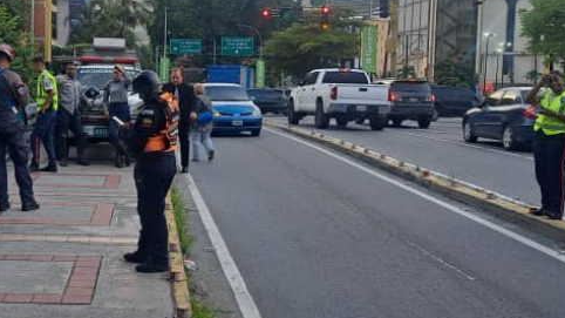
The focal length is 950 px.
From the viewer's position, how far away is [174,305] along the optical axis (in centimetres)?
656

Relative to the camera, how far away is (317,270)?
852 cm

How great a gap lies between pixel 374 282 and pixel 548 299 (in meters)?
1.36

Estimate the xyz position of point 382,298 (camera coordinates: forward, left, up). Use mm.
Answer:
(7540, -773, -1089)

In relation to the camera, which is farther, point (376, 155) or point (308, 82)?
point (308, 82)

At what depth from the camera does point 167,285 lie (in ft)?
23.3

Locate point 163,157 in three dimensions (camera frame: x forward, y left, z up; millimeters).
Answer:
(7753, 981, 9)

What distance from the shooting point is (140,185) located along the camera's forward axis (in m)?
7.75

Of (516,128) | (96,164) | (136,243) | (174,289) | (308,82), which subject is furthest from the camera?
(308,82)

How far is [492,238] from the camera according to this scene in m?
10.3

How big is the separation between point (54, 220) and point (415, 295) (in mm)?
4036

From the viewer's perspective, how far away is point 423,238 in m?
10.2

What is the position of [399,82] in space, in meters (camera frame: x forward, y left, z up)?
(32.72, -3.92, 2.59)

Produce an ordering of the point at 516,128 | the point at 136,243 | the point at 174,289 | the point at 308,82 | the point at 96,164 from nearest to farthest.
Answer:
the point at 174,289 → the point at 136,243 → the point at 96,164 → the point at 516,128 → the point at 308,82

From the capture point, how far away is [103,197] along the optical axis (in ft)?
38.5

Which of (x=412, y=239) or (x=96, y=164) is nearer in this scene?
(x=412, y=239)

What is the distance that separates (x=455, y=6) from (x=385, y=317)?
72.0 m

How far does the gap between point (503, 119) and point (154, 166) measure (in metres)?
16.9

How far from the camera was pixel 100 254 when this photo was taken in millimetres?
8163

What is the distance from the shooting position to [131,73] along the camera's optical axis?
21236 millimetres

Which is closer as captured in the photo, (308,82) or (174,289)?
(174,289)

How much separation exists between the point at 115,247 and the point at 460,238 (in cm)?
382

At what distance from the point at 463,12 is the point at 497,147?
178ft
